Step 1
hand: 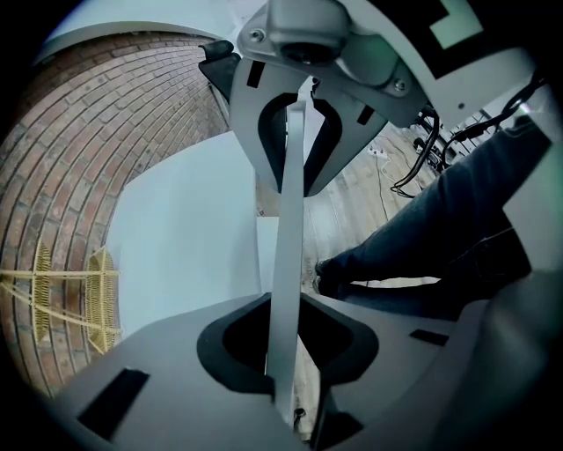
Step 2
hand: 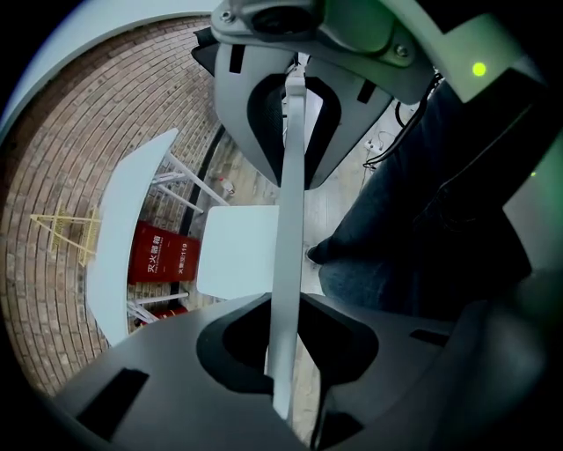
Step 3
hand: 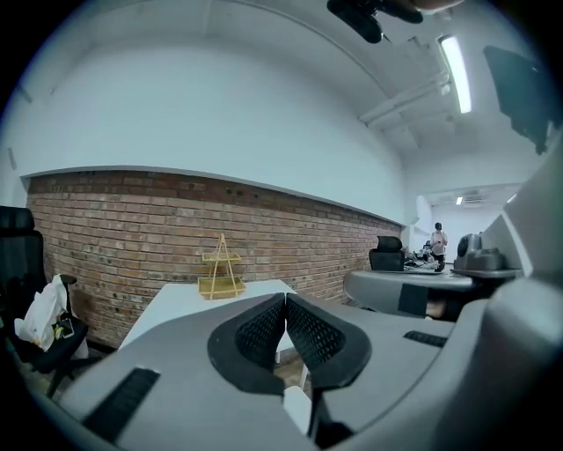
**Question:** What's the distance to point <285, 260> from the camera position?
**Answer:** Estimated at 1037 millimeters.

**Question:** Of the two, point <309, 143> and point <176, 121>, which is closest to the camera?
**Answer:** point <176, 121>

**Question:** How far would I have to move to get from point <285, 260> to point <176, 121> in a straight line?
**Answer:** About 1231 millimeters.

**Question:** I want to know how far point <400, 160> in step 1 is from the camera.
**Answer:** Roughly 1084 millimeters.

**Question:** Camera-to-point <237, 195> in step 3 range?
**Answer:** It's roughly 875 millimeters from the lens.

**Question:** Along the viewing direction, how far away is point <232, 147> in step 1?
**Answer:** 277 millimeters.

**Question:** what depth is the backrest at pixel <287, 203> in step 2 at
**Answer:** 98 millimeters.

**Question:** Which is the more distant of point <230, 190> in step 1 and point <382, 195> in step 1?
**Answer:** Point <382, 195> in step 1 is more distant.

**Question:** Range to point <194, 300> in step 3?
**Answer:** 558 millimeters.

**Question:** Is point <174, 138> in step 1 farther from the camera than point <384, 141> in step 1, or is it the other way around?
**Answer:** Point <384, 141> in step 1 sits farther back.

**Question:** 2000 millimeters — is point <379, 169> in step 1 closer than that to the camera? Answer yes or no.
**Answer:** yes

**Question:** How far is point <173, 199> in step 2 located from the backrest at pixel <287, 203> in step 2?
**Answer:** I'd say 1195 millimeters.

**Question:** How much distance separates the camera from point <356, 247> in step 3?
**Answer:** I'd say 1473 millimeters.

